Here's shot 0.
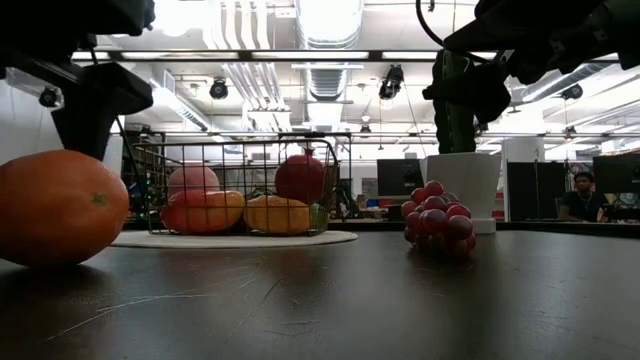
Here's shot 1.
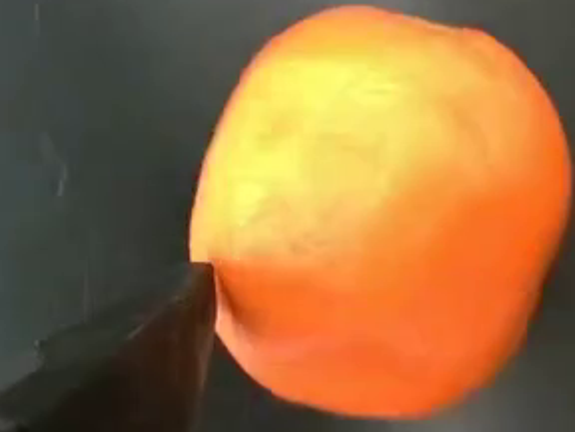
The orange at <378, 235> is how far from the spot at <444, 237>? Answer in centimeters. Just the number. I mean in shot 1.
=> 1.0
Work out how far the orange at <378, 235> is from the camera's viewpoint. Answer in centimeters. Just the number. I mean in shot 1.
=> 9.3
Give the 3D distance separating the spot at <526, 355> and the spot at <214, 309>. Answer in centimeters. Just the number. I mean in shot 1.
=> 8.8
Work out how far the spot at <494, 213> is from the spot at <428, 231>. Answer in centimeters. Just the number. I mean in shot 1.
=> 1.1
